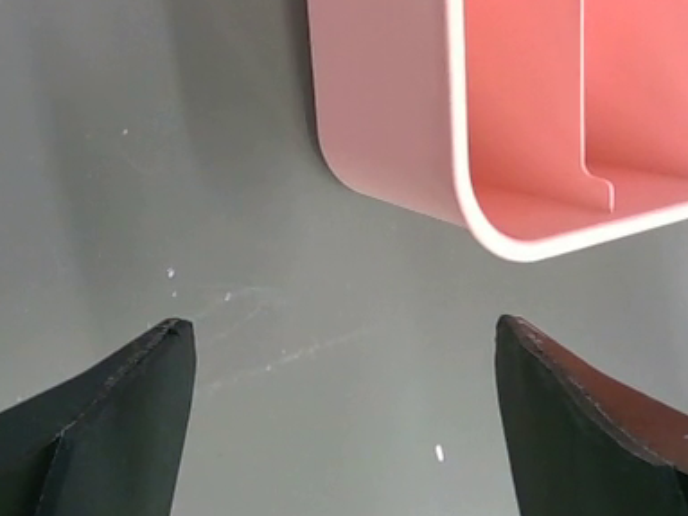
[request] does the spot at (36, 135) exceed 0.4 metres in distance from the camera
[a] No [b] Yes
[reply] a
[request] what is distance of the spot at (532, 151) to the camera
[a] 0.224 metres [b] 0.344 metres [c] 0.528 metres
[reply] a
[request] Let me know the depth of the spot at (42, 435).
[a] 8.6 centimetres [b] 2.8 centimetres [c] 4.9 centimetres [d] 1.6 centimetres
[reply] a
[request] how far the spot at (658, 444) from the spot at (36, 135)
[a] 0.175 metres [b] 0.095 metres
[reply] a
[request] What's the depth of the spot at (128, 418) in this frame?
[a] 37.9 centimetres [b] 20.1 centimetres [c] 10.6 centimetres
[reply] c
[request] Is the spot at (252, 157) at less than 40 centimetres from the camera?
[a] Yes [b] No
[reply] a
